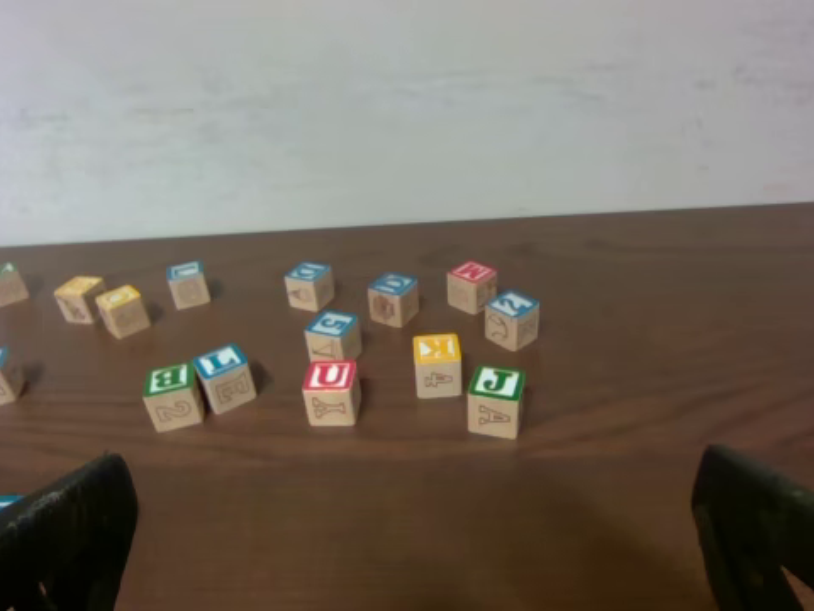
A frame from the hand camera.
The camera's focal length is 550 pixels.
Measured along its longest side, the yellow-faced cube at pixel <438, 358> is about 4.0 cm.
In reality, the yellow-faced cube at pixel <438, 358> is 2.8 cm wide.
The range from the camera to the yellow-faced cube at pixel <438, 358> is 35.4 cm.
The camera sees the green-edged cube at pixel <170, 391> at a depth of 34.4 cm.
